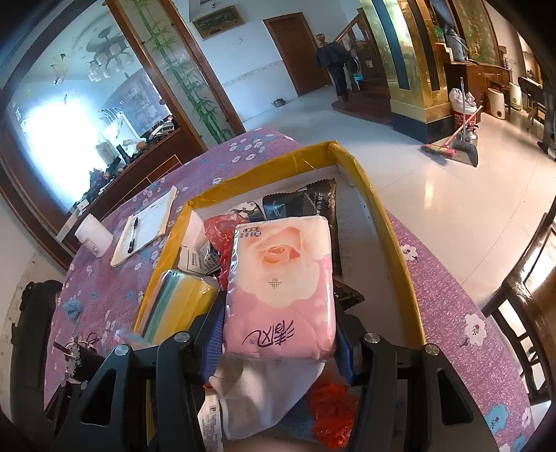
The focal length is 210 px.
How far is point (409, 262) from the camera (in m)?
0.15
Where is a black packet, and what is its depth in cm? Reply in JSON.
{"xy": [315, 198], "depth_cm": 16.6}
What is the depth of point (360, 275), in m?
0.15
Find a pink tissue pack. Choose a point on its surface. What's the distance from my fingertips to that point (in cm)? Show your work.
Where the fingertips would meet: at (276, 299), depth: about 12.9 cm
Pink tissue pack: at (280, 292), depth: about 9.8 cm
Forward = object depth - fingertip depth = 9.8 - 12.9 = -3.1 cm
Right of the fingertips: about 0.2 cm
Down from the fingertips: about -1.2 cm
Straight-line distance = sqrt(forward^2 + right^2 + down^2) = sqrt((-3.1)^2 + 0.2^2 + (-1.2)^2) = 3.3 cm
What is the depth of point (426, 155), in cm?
130.8
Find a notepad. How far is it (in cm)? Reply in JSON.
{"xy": [153, 217], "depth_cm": 43.7}
